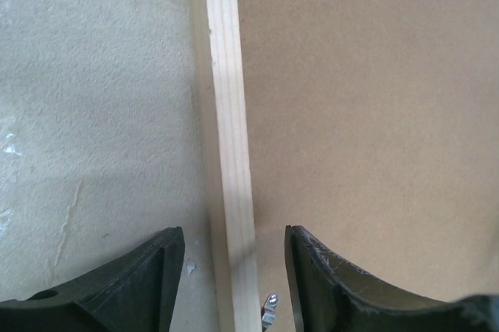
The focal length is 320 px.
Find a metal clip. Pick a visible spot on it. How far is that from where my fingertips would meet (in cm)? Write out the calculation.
Where the fingertips would meet: pixel (234, 233), depth: about 14.8 cm
Metal clip: pixel (270, 303), depth: about 18.1 cm
Forward = object depth - fingertip depth = 18.1 - 14.8 = 3.3 cm
Right of the fingertips: about 1.9 cm
Down from the fingertips: about 4.6 cm
Distance = sqrt(forward^2 + right^2 + down^2) = sqrt(3.3^2 + 1.9^2 + 4.6^2) = 6.0 cm
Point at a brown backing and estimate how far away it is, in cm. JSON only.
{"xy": [385, 82], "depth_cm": 21.1}
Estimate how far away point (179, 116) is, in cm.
14.7
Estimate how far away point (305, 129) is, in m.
0.18
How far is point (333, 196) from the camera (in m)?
0.20
